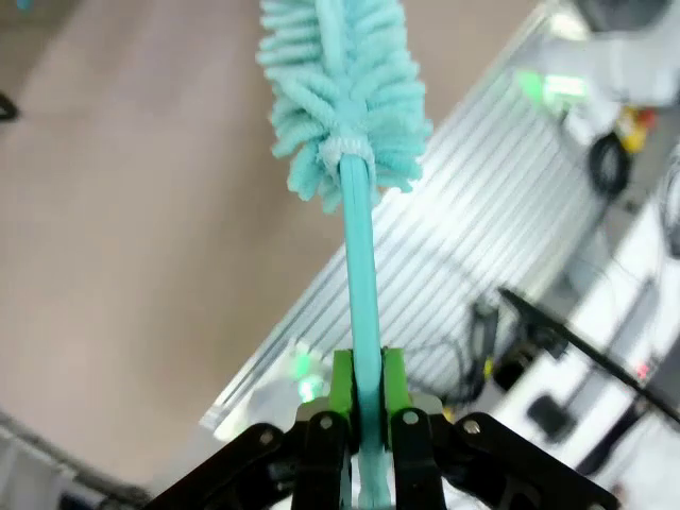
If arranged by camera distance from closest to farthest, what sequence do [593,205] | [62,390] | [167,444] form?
[62,390]
[167,444]
[593,205]

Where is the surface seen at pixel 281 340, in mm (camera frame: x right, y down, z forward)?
(-104, 132, 626)

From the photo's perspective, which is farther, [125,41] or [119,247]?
[119,247]

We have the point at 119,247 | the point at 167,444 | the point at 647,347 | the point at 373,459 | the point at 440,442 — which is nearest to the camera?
the point at 440,442

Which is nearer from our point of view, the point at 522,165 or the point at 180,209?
the point at 180,209

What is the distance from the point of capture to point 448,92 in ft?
1.37

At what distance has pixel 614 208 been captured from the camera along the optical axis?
0.74 metres

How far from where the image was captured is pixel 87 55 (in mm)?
294

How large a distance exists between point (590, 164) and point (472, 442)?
820 mm

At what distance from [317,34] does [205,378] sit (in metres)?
0.44

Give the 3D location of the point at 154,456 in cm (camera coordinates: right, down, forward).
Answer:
(-28.4, 29.2, 47.9)

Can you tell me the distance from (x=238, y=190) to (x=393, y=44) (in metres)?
0.29

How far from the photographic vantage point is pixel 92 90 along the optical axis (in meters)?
0.31

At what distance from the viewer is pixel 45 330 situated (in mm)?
374

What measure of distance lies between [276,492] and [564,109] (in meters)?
0.73

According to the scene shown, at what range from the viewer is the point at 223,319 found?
43.8 cm

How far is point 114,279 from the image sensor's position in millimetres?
384

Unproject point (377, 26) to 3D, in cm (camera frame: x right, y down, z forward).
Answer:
(1.3, -9.4, 13.5)

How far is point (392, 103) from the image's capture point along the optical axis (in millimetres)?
137

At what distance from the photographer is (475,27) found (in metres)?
0.40

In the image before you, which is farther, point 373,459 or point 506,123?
point 506,123

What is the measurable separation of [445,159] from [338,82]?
512 mm

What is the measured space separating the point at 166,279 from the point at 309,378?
13.32 inches
